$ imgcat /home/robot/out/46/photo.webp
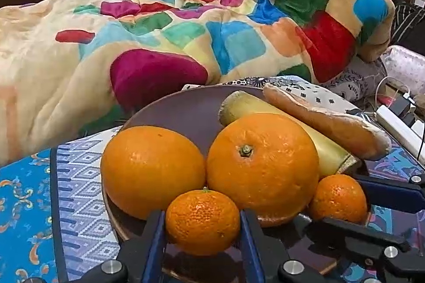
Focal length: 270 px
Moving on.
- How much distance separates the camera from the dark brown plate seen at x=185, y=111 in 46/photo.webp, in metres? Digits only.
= 0.237
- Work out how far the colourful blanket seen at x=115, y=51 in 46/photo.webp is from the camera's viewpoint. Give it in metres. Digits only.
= 0.363
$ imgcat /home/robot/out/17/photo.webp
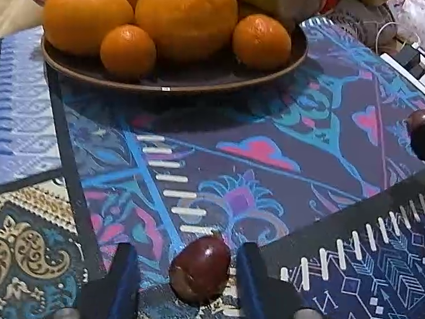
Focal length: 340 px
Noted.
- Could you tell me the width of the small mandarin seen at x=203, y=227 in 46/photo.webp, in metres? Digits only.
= 0.031
